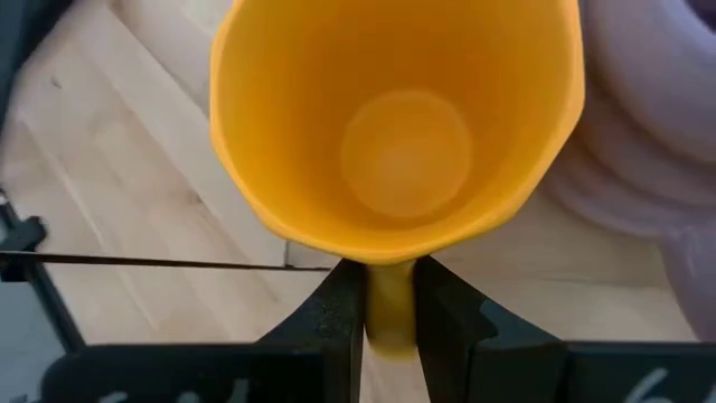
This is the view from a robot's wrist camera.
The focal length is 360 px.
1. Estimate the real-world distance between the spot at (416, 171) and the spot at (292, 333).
approximately 4 inches
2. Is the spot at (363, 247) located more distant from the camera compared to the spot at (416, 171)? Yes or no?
no
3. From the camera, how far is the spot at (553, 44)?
approximately 3 inches
